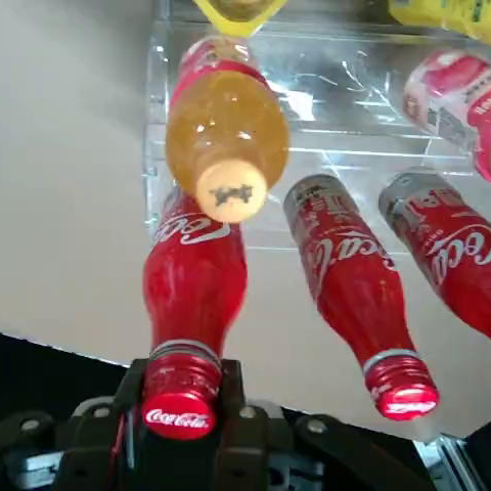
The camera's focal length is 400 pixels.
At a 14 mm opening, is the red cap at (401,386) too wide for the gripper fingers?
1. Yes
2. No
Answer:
1
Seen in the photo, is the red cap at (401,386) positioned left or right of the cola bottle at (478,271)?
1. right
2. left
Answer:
2
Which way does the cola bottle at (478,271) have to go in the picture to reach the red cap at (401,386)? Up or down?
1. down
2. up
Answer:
1
